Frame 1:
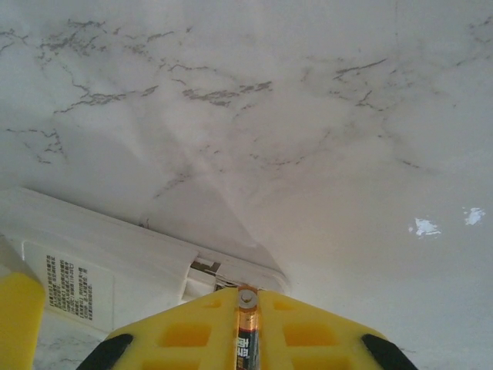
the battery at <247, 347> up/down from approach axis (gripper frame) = Down by 2.0 cm
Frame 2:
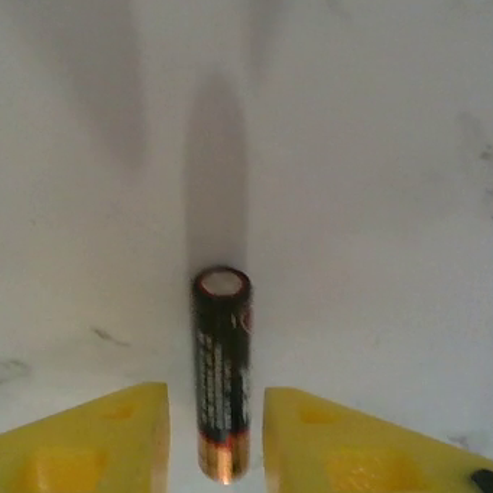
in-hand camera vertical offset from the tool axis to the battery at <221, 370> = Up by 0.4 cm
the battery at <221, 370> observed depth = 9.6 cm
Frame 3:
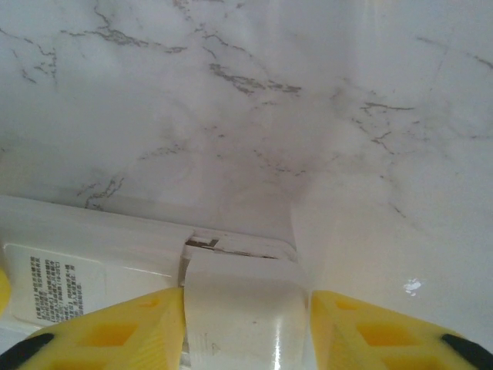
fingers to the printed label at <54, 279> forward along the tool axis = 1.3 cm
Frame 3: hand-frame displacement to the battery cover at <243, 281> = Left by 0.2 cm; up by 1.1 cm; back by 0.2 cm
